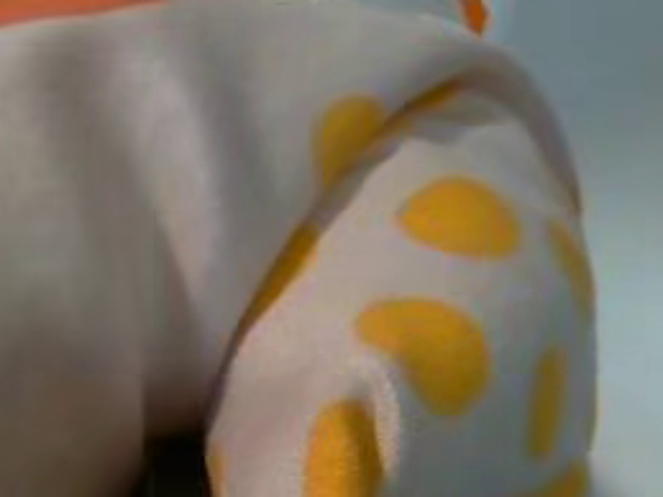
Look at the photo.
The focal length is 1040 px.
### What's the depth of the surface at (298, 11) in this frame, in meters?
0.121 m

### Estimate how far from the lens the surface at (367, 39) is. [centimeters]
12.1 cm

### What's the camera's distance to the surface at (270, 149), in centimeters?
10.4 cm

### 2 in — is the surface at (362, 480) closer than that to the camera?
no

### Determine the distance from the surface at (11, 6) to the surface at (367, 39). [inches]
1.7 in

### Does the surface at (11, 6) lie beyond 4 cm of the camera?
yes

